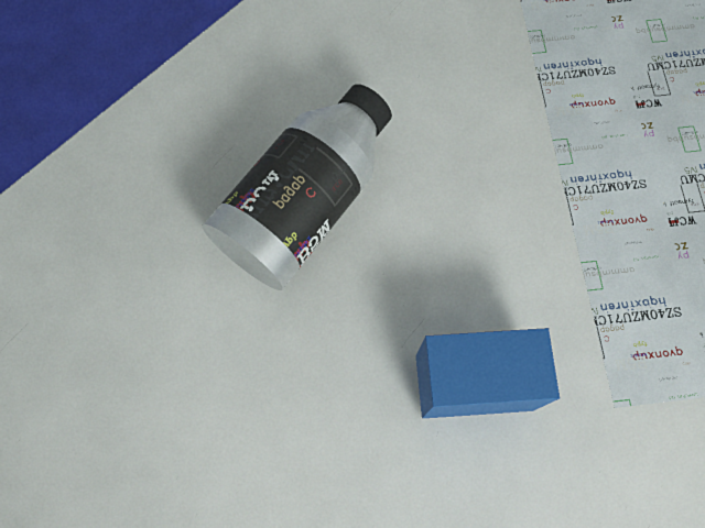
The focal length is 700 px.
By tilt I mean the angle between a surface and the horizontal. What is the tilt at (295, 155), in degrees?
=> 10
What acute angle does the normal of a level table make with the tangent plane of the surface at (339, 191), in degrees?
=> 32
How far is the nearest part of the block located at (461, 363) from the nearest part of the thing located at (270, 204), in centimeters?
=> 7.8
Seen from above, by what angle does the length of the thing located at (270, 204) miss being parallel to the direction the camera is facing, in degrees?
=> 35
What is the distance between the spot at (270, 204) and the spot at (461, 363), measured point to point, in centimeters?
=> 12.5
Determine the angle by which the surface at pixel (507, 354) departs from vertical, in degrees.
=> 90
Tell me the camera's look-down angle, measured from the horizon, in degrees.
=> 71
